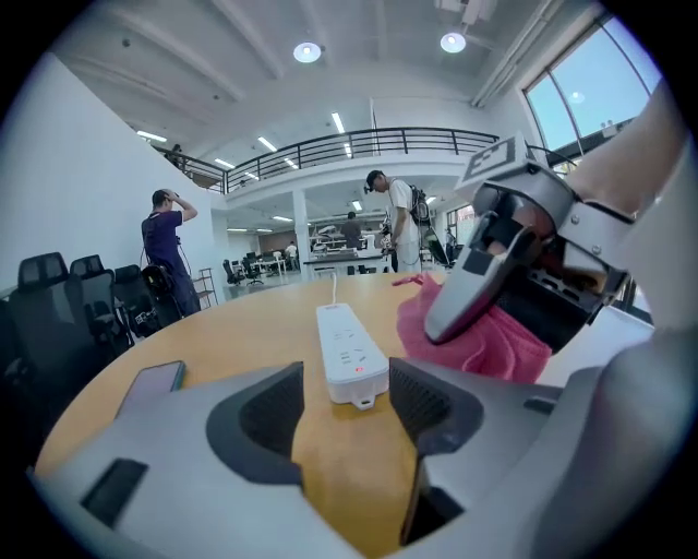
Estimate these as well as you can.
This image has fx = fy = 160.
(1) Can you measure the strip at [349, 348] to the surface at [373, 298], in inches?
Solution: 11.9 in
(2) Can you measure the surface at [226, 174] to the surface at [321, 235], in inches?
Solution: 120.3 in
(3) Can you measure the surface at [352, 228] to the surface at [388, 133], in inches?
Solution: 89.8 in
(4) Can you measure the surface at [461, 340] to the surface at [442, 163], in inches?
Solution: 151.3 in
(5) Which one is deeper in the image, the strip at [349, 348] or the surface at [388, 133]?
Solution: The surface at [388, 133]
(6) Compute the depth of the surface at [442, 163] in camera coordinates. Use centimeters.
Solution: 257.7 cm
